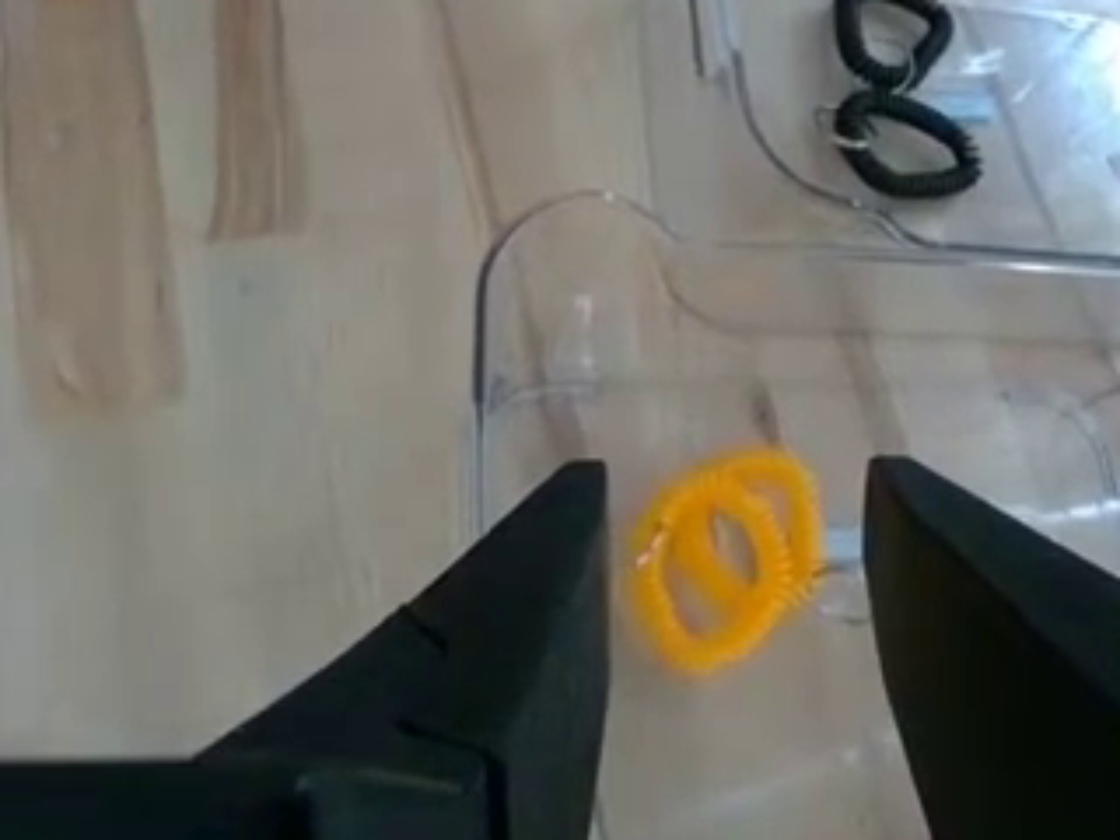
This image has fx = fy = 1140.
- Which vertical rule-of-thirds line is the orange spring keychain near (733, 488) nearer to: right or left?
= right
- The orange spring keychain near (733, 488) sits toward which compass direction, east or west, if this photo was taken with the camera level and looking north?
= east
